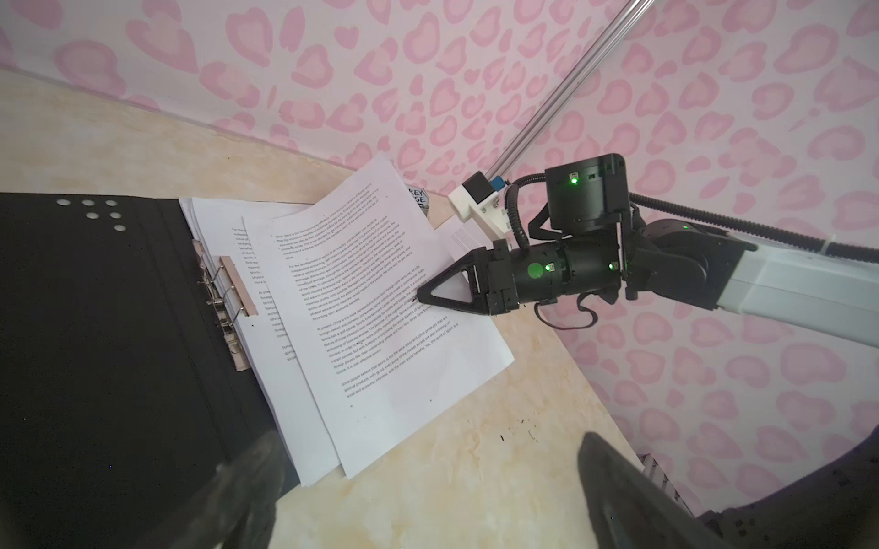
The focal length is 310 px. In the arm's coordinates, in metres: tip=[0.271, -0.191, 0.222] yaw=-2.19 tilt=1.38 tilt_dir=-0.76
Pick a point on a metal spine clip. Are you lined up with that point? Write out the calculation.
Metal spine clip: at (232, 289)
Going straight down, the gripper lands: below the image
Error right in the image ~ -0.089 m
Error up in the image ~ 0.180 m
Image right, in the arm's axes = (cos(yaw), sin(yaw)) = (cos(-2.19), sin(-2.19)) = (-0.580, -0.814)
Image up, in the arm's axes = (-sin(yaw), cos(yaw)) = (0.814, -0.580)
Move = error right * image right + error up * image up = -0.089 * (-0.580, -0.814) + 0.180 * (0.814, -0.580) = (0.198, -0.032) m
Goal = tip + move = (0.271, -0.191) + (0.198, -0.032) = (0.469, -0.223) m
Distance to move = sqrt(0.198**2 + (-0.032)**2) = 0.201 m
Lined up (within 0.02 m)? 0.201 >= 0.02, so no
